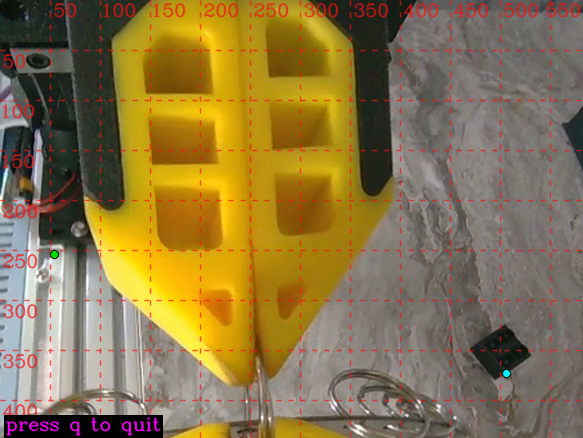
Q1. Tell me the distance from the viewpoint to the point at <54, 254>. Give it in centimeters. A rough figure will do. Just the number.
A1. 41

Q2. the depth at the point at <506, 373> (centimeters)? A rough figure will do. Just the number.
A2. 41

